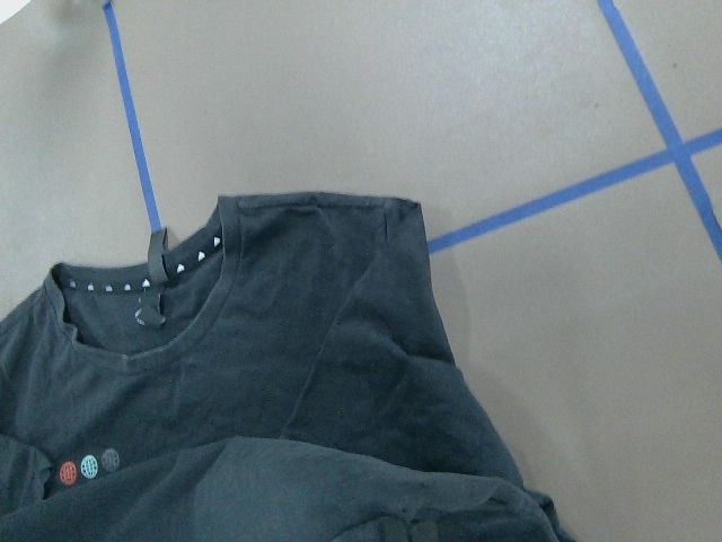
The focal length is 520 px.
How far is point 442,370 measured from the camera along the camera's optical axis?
357mm

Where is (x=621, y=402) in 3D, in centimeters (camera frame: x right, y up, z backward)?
(16.5, -8.5, -33.3)

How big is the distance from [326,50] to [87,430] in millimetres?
378

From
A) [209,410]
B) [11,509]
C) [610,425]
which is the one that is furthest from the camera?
[11,509]

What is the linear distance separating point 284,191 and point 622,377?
28.2 centimetres

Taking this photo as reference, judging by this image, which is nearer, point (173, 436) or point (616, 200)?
point (616, 200)

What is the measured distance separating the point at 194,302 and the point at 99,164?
18.1cm

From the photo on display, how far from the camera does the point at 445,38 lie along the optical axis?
406 mm

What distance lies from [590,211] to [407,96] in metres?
0.163

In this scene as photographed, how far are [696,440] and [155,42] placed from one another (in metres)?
0.542

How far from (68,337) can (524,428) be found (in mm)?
385

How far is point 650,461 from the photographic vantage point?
0.323m

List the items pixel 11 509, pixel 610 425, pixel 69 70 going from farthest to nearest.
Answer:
pixel 69 70
pixel 11 509
pixel 610 425

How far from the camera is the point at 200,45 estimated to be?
1.564 ft

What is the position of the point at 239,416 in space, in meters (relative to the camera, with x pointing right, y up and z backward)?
(-0.092, -0.110, -0.393)

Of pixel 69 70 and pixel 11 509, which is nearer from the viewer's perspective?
pixel 11 509

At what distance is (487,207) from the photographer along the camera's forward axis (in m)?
0.377

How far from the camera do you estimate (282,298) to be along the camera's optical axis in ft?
1.311

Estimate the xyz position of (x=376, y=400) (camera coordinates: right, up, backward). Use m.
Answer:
(0.010, -0.093, -0.369)

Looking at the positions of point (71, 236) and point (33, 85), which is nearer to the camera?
point (71, 236)

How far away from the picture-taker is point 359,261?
1.280ft

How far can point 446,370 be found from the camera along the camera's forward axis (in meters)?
0.356

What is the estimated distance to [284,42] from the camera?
45.0 centimetres
